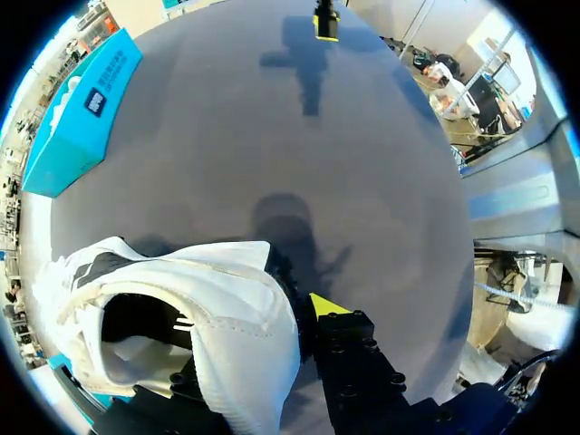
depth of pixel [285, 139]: 9.0 in
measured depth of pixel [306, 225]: 8.5 in
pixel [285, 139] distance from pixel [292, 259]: 5.8 in
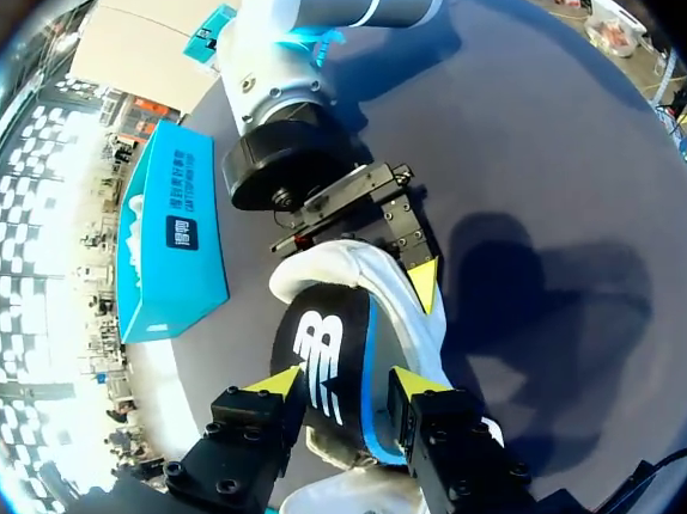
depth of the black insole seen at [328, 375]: 4.2 in
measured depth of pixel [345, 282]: 5.2 in
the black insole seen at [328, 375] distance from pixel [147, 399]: 225.7 in
